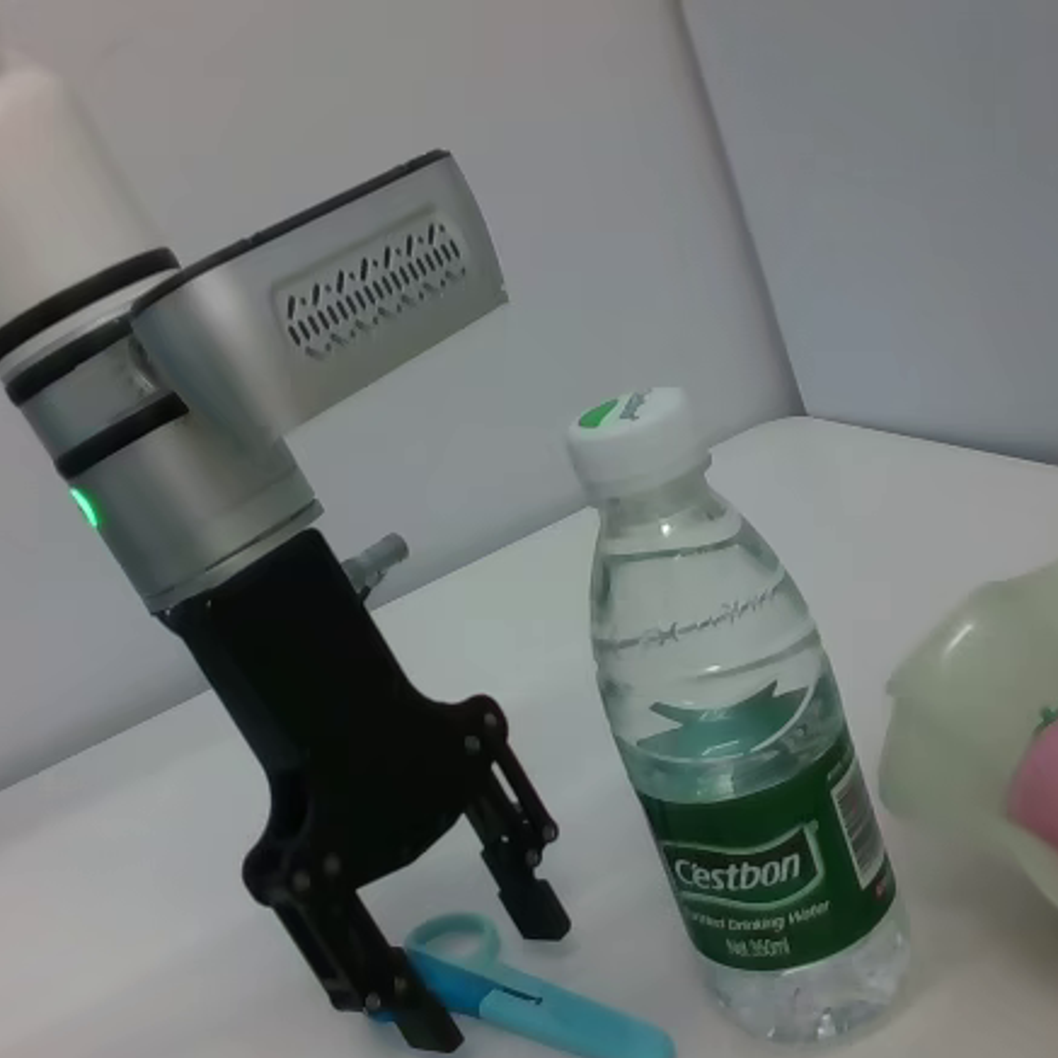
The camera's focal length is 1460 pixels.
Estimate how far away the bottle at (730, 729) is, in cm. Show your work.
Physical size: about 17.9 cm
Edge pixels: (620, 397), (833, 1038)
Apparent size = sqrt((833 - 620)^2 + (1038 - 397)^2) = 675 px
Distance = focal length * physical size / apparent size = 1460 * 17.9 / 675 = 38.7 cm
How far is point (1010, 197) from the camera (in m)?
0.646
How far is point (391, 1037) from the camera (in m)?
0.464
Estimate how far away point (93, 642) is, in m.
0.798
